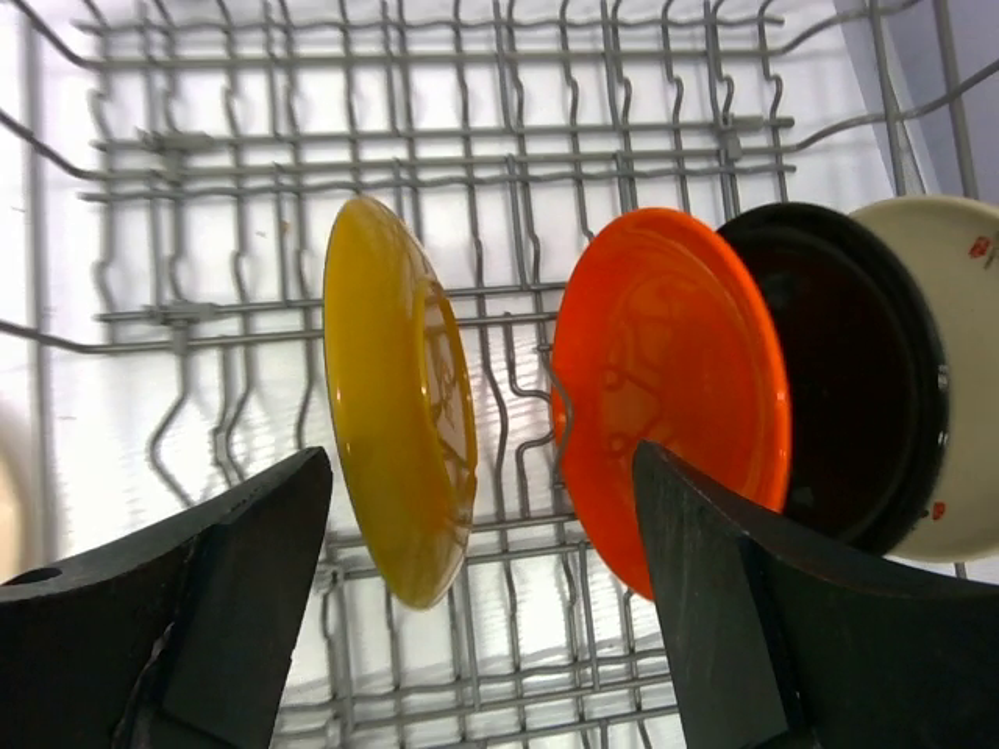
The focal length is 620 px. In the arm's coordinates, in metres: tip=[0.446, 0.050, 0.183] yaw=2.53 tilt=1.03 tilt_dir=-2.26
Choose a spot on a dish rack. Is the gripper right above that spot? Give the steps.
Dish rack: pixel (192, 139)
Spot straight below the gripper: (450, 467)
Offset right in the image ≈ -0.127 m
Offset up in the image ≈ 0.159 m
Image right, in the arm's axes = (cos(yaw), sin(yaw)) = (cos(2.53), sin(2.53)) = (-0.819, 0.574)
Image up, in the arm's axes = (-sin(yaw), cos(yaw)) = (-0.574, -0.819)
Move = offset right × image right + offset up × image up = -0.127 × (-0.819, 0.574) + 0.159 × (-0.574, -0.819) = (0.013, -0.203) m
Target = tip + move = (0.446, 0.050) + (0.013, -0.203) = (0.459, -0.153) m
Length of the move = √(0.013² + (-0.203)²) = 0.203 m
Lined up (within 0.02 m)? 0.203 ≥ 0.02, so no
